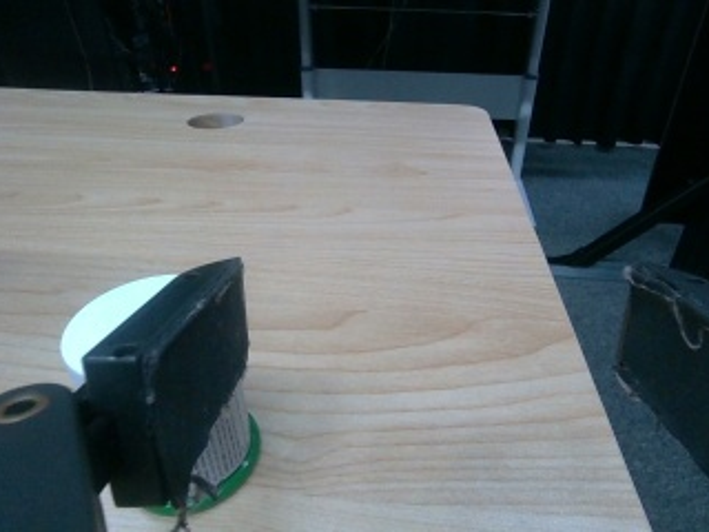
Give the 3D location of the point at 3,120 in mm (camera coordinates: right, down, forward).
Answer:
(-305, -127, 437)

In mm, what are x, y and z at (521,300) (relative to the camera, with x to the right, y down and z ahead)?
(78, 16, 219)

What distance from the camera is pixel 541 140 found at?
6.878ft

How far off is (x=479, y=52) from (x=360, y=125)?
168.2 centimetres

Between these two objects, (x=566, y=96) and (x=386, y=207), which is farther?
(x=566, y=96)

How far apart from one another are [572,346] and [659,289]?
0.398 ft

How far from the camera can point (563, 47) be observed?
1.901 metres

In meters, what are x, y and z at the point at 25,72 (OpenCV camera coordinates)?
(-1.070, -0.633, 1.630)

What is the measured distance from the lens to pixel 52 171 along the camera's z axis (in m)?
0.345

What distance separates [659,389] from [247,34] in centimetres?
205.8

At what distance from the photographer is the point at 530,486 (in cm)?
14.2

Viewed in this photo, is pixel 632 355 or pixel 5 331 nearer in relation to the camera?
pixel 632 355

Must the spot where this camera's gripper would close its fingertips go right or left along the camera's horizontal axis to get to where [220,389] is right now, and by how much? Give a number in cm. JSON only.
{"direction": "left", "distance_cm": 4.0}

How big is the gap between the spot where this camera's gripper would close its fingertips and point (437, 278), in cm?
12.5

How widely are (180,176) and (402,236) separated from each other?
0.168 metres

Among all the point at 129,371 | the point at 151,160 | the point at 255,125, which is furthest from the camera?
the point at 255,125

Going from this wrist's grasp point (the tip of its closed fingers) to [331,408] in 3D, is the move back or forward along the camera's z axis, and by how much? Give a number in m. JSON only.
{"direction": "forward", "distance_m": 0.056}

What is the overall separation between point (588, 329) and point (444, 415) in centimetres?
109.2

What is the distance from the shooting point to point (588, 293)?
4.045 feet

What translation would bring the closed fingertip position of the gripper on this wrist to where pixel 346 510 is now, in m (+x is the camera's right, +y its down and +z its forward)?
(-0.018, 0.063, 0.025)

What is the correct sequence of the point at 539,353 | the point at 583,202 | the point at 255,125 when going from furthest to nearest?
1. the point at 583,202
2. the point at 255,125
3. the point at 539,353

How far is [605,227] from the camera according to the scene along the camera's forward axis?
153.2 cm

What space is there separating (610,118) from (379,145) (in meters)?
2.058

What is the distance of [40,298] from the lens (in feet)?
0.731

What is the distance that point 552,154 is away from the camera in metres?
2.100

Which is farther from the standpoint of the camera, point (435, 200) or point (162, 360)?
point (435, 200)

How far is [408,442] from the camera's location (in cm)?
15.6
